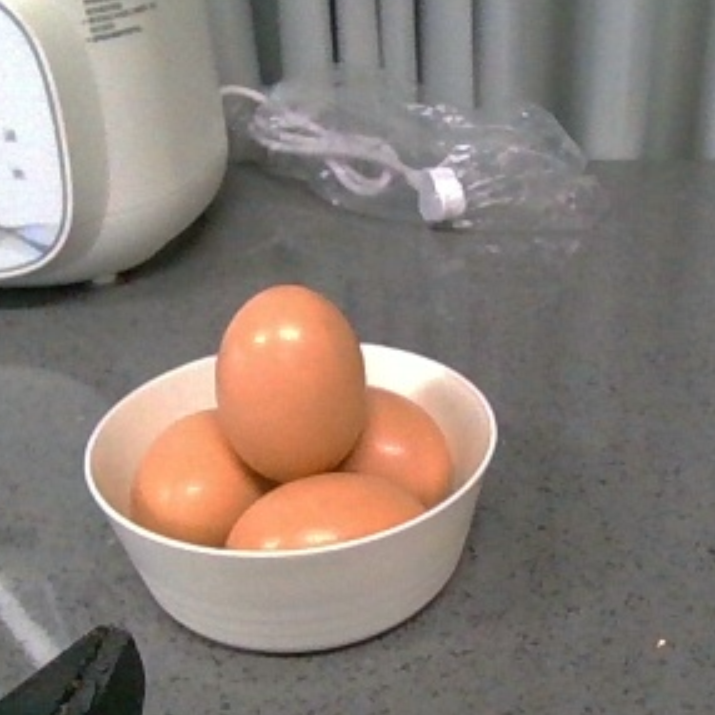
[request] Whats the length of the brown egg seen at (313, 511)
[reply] About 4.8 cm
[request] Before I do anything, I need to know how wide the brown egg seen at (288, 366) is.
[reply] About 4.1 cm
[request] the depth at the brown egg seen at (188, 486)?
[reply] About 28.4 cm
